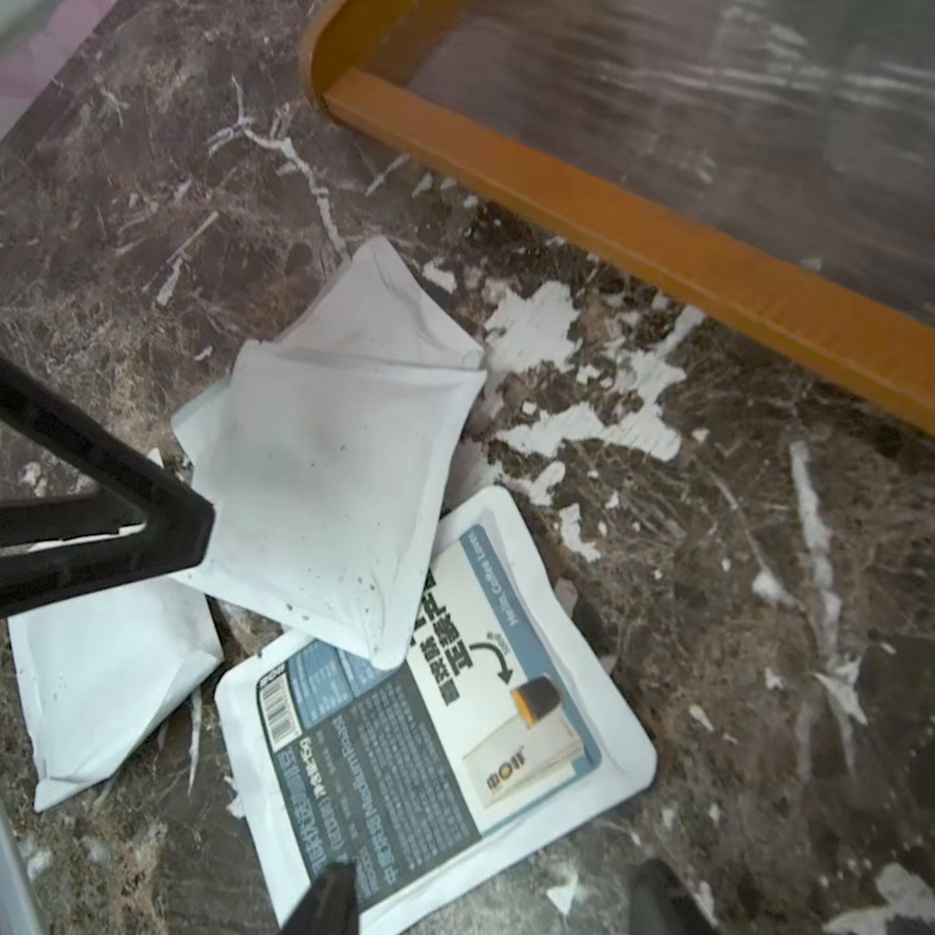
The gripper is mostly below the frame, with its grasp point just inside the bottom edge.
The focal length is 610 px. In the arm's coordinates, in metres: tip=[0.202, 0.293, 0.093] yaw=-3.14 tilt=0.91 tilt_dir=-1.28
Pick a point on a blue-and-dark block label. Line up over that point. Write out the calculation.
Blue-and-dark block label: at (432, 747)
Going straight down, the gripper lands at: (597, 867)
Offset right in the picture ≈ -0.049 m
Offset up in the picture ≈ 0.030 m
Picture right, in the arm's axes = (cos(yaw), sin(yaw)) = (cos(-3.14), sin(-3.14)) = (-1.000, -0.002)
Picture up, in the arm's axes = (-sin(yaw), cos(yaw)) = (0.002, -1.000)
Move = offset right × picture right + offset up × picture up = -0.049 × (-1.000, -0.002) + 0.030 × (0.002, -1.000) = (0.049, -0.030) m
Target = tip + move = (0.202, 0.293) + (0.049, -0.030) = (0.251, 0.263) m
Distance to move = √(0.049² + (-0.030)²) = 0.057 m
Already lined up (within 0.02 m)? 0.057 ≥ 0.02, so no
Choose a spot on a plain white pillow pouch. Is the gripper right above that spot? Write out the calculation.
Plain white pillow pouch: at (326, 492)
Going straight down, the gripper lands at: (597, 867)
Offset right in the picture ≈ -0.085 m
Offset up in the picture ≈ 0.110 m
Picture right, in the arm's axes = (cos(yaw), sin(yaw)) = (cos(-3.14), sin(-3.14)) = (-1.000, -0.002)
Picture up, in the arm's axes = (-sin(yaw), cos(yaw)) = (0.002, -1.000)
Move = offset right × picture right + offset up × picture up = -0.085 × (-1.000, -0.002) + 0.110 × (0.002, -1.000) = (0.085, -0.110) m
Target = tip + move = (0.202, 0.293) + (0.085, -0.110) = (0.287, 0.183) m
Distance to move = √(0.085² + (-0.110)²) = 0.139 m
Lined up (within 0.02 m)? 0.139 ≥ 0.02, so no
